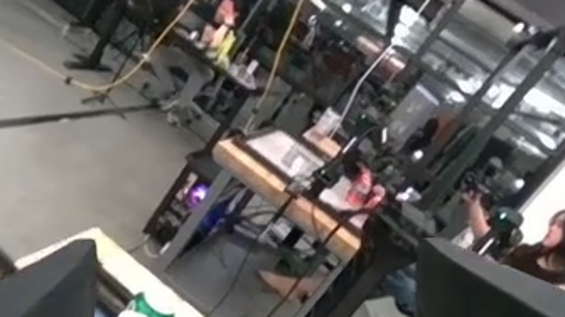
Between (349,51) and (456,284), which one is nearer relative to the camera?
(456,284)

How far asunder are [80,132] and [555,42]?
2.505 m

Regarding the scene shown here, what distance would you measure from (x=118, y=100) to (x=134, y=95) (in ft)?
1.138

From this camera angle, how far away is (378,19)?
13.849ft

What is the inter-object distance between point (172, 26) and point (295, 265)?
1.857m

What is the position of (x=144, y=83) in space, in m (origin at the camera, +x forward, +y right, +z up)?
(4.666, -1.216, 0.657)

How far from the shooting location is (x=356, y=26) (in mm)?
4230

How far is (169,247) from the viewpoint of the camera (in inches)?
80.34

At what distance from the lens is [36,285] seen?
78 millimetres

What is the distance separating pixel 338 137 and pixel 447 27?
87.80 inches

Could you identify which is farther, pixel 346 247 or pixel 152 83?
pixel 152 83

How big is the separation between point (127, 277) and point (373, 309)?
281.0cm

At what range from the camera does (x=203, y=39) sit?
3.835 m

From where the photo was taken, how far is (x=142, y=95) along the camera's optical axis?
4502mm

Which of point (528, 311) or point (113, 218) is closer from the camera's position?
point (528, 311)

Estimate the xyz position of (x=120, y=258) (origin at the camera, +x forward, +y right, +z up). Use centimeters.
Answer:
(93.3, -28.7, -17.7)

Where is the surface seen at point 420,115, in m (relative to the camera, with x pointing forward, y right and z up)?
(3.247, 0.770, 0.244)

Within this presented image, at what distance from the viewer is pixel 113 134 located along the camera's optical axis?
3.534 meters

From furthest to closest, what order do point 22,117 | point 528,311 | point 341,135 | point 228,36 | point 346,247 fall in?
point 228,36 > point 22,117 > point 341,135 > point 346,247 > point 528,311

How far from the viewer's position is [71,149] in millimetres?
2969

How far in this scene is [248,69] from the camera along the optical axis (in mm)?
3915

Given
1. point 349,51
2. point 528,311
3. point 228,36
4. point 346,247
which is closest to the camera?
point 528,311

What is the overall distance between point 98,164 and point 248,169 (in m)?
1.420
